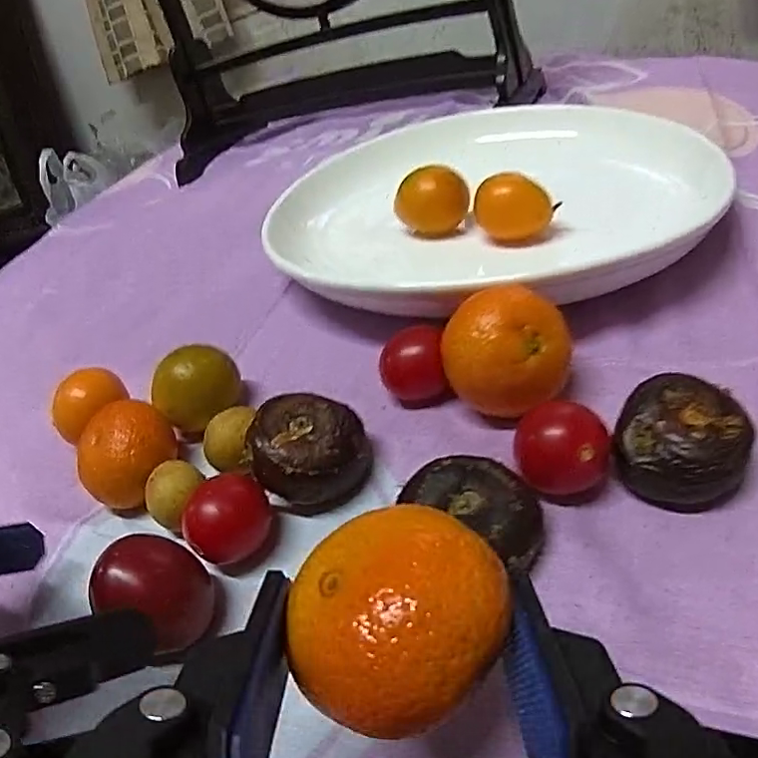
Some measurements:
Q1. Wider than 0.61 in? I mean the red cherry tomato located at (561, 444).
A1. Yes

Q2. Depth-wise, the white oval plate located at (638, 188) or the red cherry tomato located at (561, 444): which comes first?
A2. The red cherry tomato

